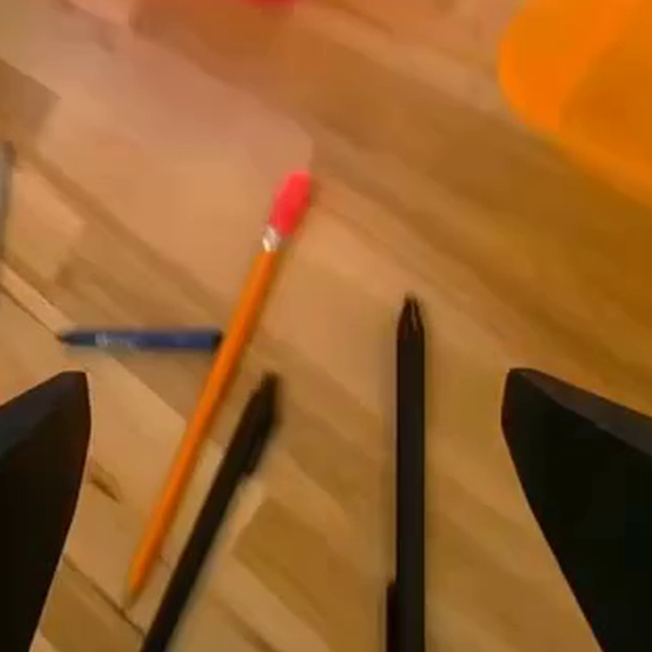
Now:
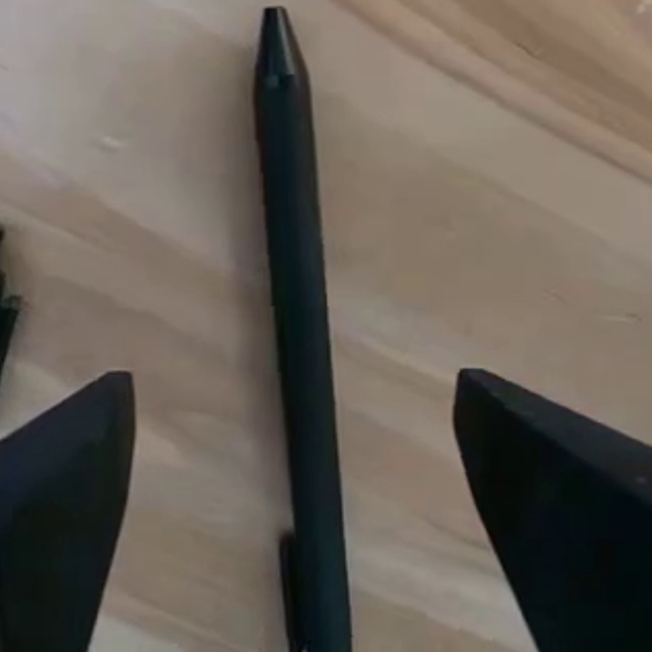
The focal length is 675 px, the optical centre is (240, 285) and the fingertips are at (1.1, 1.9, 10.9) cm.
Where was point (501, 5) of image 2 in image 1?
[524, 301]
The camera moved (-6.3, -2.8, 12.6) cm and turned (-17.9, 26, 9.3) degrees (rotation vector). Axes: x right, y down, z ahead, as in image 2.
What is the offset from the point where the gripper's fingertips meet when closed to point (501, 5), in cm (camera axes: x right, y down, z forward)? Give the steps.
Same point in image 1: (524, 301)
Lens distortion: small
Corrected for the turn = (524, 301) rotated by (17.9, -26, -9.3) degrees = (188, 68)
Parallax in x = 188 - 501 = -313 px
Pixels from centre = 188 - 240 = -52 px
Depth = (focal length * move right - pixels from centre * move ahead) / parallax = (675 * (-6.3) - (-52) * 12.6) / (-313) = (-4252.5 - (-655.2)) / (-313) = -3597.3 / (-313) = 11.5 cm
Right of the camera = (x - centre x) * depth / focal length = (501 - 240) * 11.5 / 675 = 4.4 cm
Down from the camera = (y - centre y) * depth / focal length = (5 - 285) * 11.5 / 675 = -4.8 cm
Offset = (right, down, depth) - fingertips = (4.4, -4.8, 11.5) - (1.1, 1.9, 10.9) = (3.3, -6.7, 0.6) cm
Between the fingers? no
